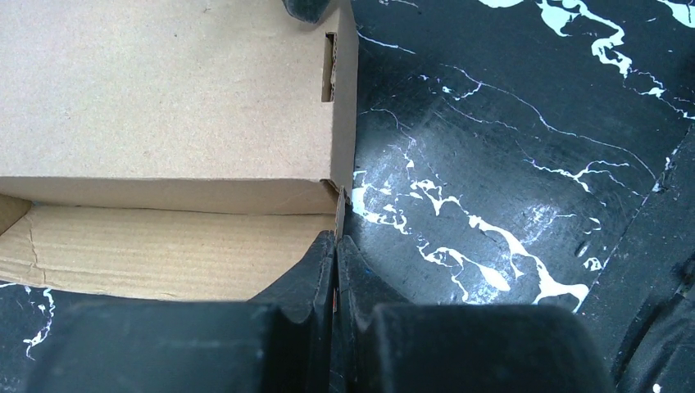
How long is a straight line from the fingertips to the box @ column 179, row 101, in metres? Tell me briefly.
0.085 m in a straight line.
